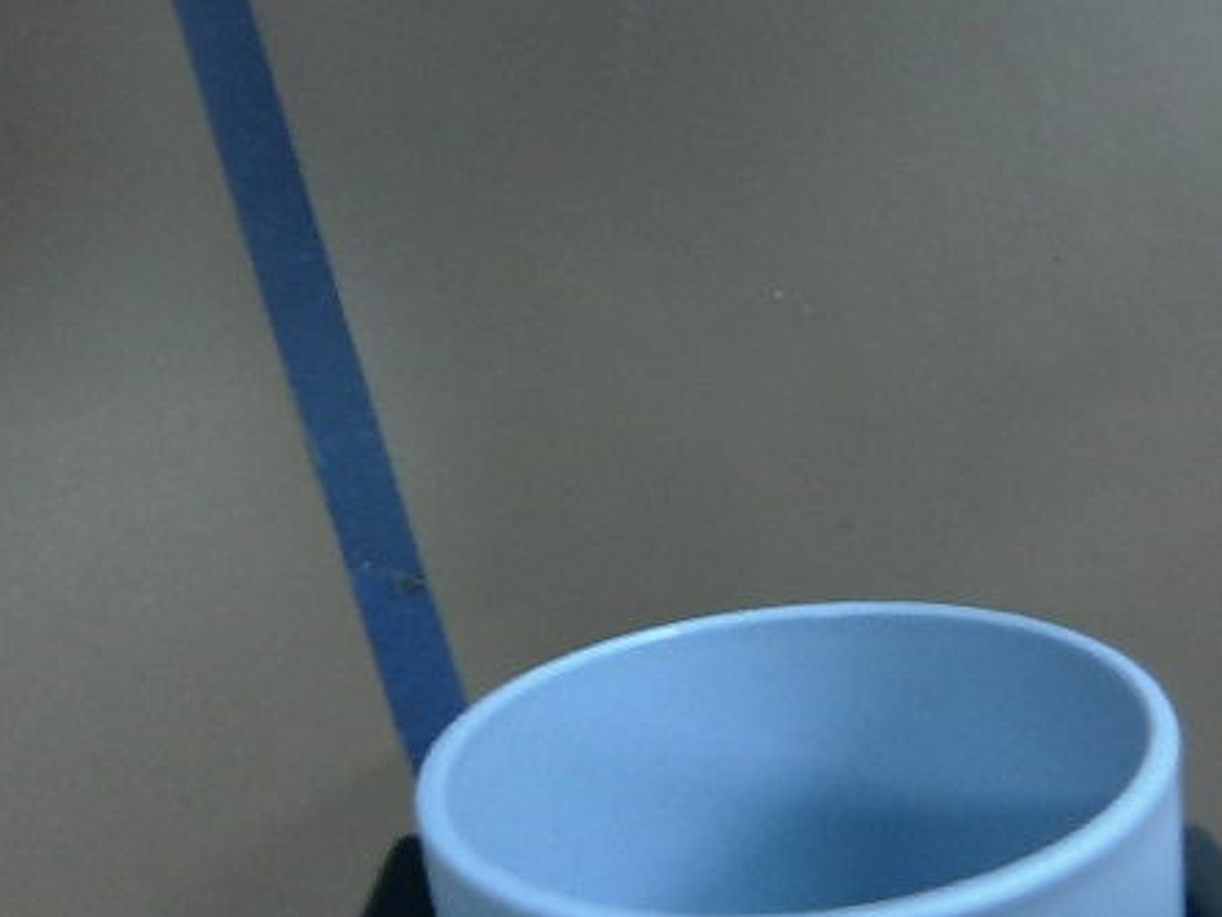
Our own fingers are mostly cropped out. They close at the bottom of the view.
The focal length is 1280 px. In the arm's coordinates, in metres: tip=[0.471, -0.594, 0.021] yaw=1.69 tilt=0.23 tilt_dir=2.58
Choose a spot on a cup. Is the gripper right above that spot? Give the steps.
Cup: pixel (844, 838)
Spot straight below the gripper: (794, 874)
Offset right in the picture ≈ 0.008 m
Offset up in the picture ≈ 0.001 m
Picture right, in the arm's axes = (cos(yaw), sin(yaw)) = (cos(1.69), sin(1.69)) = (-0.119, 0.993)
Picture up, in the arm's axes = (-sin(yaw), cos(yaw)) = (-0.993, -0.119)
Move = offset right * picture right + offset up * picture up = 0.008 * (-0.119, 0.993) + 0.001 * (-0.993, -0.119) = (-0.002, 0.008) m
Target = tip + move = (0.471, -0.594) + (-0.002, 0.008) = (0.469, -0.586) m
Distance to move = sqrt((-0.002)^2 + 0.008^2) = 0.008 m
Lined up (within 0.02 m)? 0.008 < 0.02, so yes
